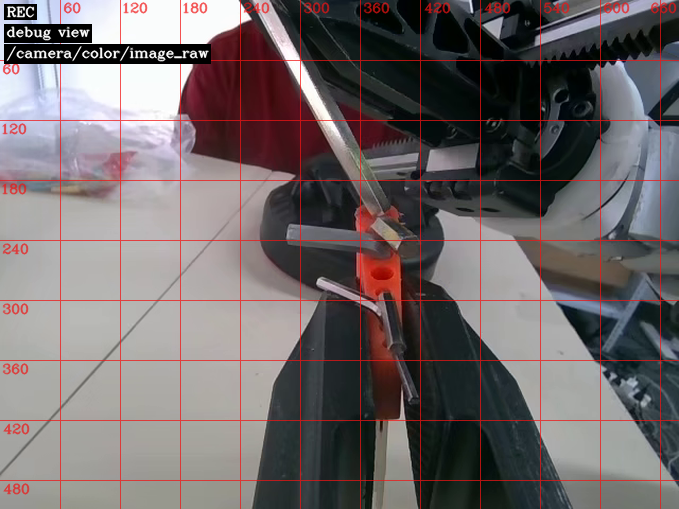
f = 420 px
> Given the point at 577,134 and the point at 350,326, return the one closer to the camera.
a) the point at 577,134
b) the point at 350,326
b
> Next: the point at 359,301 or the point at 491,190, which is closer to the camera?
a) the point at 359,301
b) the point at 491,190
a
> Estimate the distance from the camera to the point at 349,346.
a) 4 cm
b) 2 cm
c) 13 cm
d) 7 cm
d
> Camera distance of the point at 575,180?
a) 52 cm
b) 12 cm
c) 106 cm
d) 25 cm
b
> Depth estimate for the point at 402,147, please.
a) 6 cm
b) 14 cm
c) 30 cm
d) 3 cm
b
